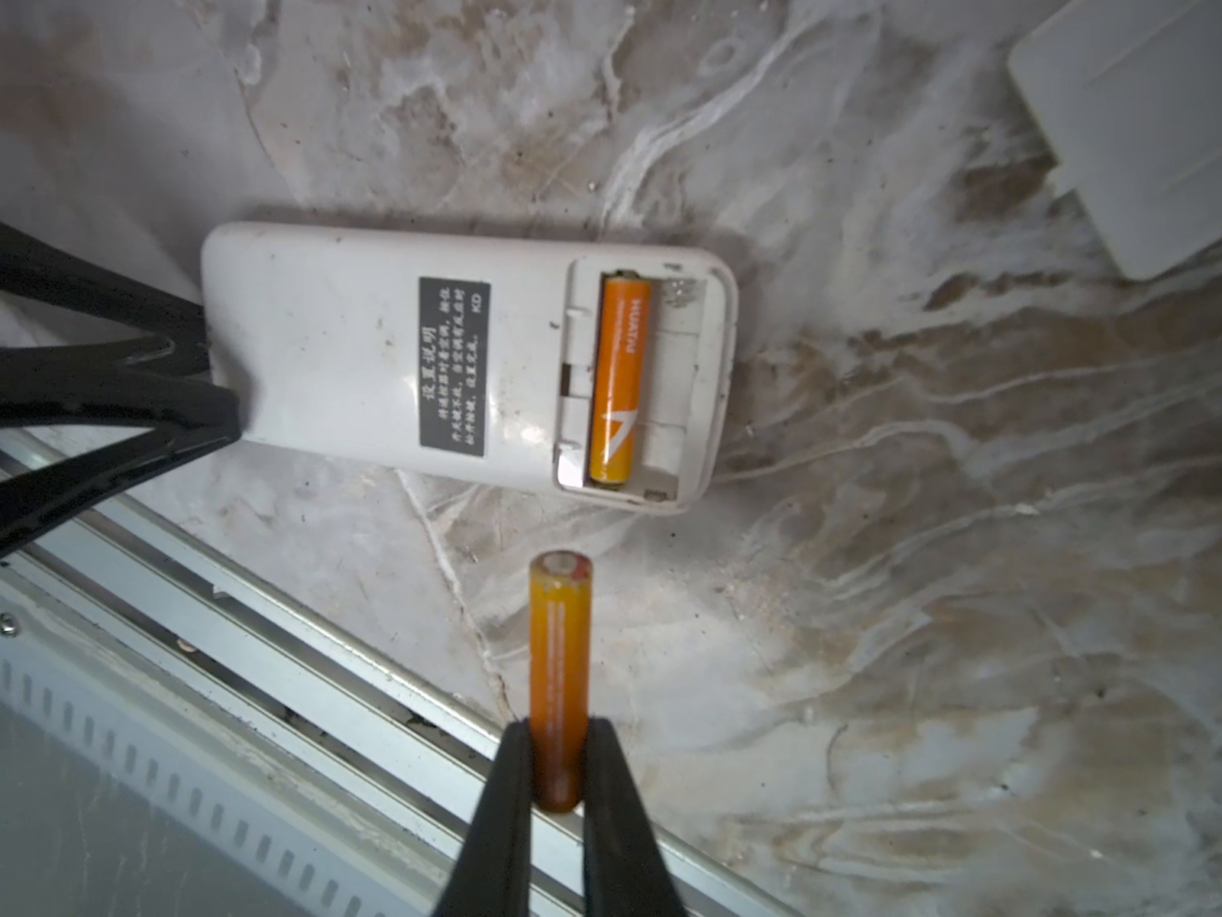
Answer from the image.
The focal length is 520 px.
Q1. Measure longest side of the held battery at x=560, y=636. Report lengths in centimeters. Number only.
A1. 4.1

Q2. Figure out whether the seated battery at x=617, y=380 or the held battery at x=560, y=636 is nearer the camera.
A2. held battery

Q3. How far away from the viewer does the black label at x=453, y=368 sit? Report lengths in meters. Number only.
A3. 0.118

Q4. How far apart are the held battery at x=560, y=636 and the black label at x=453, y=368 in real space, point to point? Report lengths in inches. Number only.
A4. 2.5

